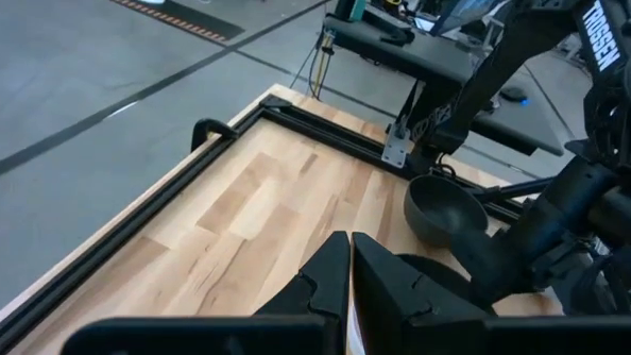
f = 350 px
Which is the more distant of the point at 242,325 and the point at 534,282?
The point at 534,282
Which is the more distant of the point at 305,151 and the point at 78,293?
The point at 305,151
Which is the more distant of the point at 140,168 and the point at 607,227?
The point at 140,168
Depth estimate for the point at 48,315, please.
35.9 centimetres
